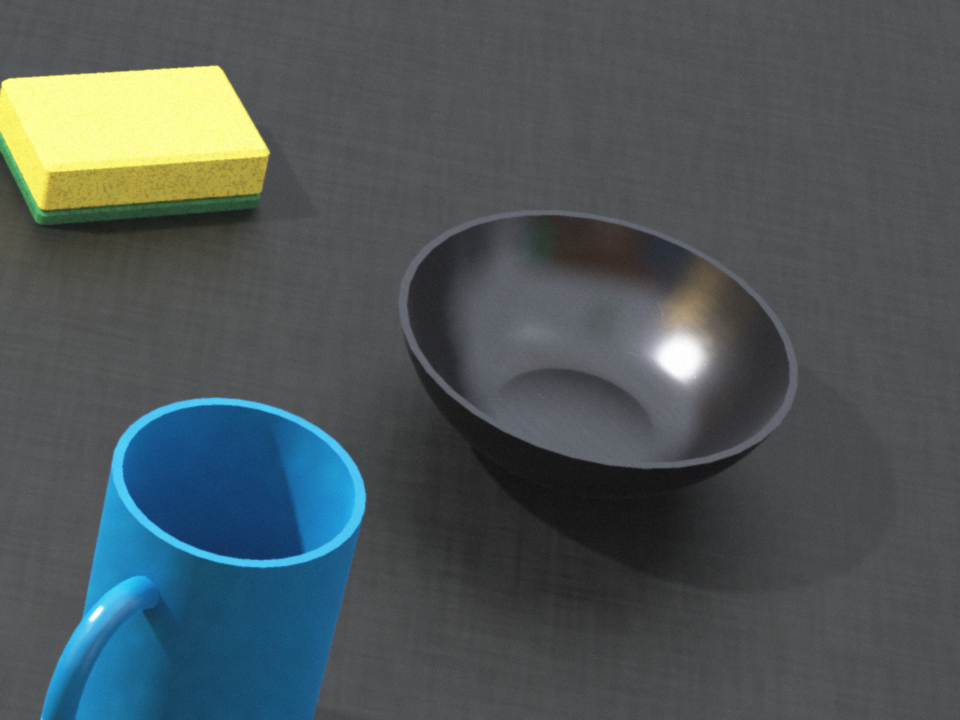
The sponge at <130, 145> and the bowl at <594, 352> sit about 0.6 ft from each other.
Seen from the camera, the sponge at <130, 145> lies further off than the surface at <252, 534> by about 0.7 ft.
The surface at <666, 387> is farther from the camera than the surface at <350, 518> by 0.8 ft.
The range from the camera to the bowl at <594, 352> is 4.5 ft.
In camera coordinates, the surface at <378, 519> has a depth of 4.2 ft.
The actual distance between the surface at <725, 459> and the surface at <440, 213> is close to 0.7 ft.
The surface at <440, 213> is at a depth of 4.7 ft.
